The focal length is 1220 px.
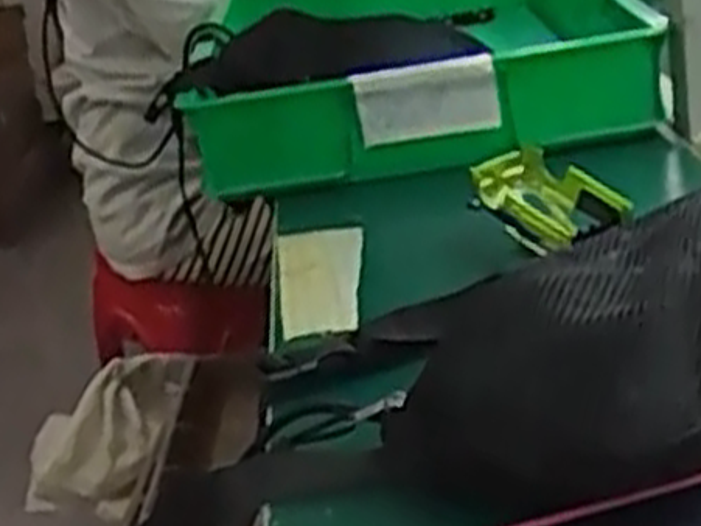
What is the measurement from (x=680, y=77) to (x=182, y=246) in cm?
69.6

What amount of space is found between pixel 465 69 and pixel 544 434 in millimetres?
445

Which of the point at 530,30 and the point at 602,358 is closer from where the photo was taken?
the point at 602,358

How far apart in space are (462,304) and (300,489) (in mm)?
126

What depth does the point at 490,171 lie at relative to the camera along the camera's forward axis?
75.2 centimetres

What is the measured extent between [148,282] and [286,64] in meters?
0.573

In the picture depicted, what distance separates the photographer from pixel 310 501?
52.1 cm

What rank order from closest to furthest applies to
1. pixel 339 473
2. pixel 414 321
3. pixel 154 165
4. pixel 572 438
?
1. pixel 572 438
2. pixel 339 473
3. pixel 414 321
4. pixel 154 165

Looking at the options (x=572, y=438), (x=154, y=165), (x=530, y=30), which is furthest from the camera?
(x=154, y=165)

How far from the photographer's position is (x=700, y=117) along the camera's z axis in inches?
38.22

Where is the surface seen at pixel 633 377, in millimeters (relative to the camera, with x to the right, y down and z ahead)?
(106, 43, 459)

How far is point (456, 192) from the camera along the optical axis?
2.562 ft

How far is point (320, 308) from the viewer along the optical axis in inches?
27.53

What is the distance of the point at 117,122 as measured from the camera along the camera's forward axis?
1500 mm

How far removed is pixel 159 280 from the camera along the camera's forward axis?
1.544m

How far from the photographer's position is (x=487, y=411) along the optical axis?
47.3 centimetres

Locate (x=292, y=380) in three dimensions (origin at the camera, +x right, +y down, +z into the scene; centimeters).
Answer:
(-2.8, 5.6, 59.3)

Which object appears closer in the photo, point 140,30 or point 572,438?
point 572,438

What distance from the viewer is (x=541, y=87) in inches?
35.53

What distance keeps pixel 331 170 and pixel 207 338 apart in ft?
2.462

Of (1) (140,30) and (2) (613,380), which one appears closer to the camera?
(2) (613,380)

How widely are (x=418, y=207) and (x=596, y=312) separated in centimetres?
30.4

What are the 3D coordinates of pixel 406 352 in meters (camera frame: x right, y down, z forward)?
(0.028, 0.044, 0.611)
